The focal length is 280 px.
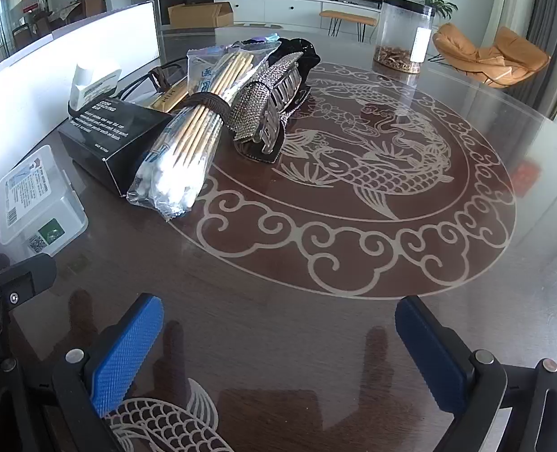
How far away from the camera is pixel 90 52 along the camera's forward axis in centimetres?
23.8

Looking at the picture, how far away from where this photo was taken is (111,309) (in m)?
0.121

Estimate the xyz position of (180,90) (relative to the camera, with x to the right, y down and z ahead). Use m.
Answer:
(-0.100, -0.138, 0.247)

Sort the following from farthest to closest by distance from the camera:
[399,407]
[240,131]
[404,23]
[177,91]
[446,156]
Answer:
[404,23] → [177,91] → [446,156] → [240,131] → [399,407]

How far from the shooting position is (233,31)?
0.474m

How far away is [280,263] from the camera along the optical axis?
144 mm

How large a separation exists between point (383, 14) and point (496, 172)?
301mm

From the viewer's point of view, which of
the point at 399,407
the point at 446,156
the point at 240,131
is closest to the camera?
the point at 399,407

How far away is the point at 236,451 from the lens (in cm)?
8.5

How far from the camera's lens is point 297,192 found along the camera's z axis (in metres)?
0.176

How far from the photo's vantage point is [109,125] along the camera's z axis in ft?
0.539

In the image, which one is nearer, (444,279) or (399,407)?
(399,407)

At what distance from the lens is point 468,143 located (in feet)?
0.764

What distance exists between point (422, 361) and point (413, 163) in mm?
169

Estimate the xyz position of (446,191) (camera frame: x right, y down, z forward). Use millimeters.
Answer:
(128, -25, 183)

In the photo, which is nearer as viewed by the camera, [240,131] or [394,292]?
[394,292]

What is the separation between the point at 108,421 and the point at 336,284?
0.438 feet

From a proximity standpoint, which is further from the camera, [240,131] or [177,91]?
[177,91]

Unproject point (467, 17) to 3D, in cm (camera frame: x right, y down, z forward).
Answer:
(182.8, -198.0, 160.4)

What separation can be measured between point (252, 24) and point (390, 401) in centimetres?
312.6

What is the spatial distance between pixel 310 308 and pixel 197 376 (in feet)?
0.202

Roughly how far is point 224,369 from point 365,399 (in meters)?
0.064

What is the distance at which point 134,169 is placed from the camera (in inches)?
6.44
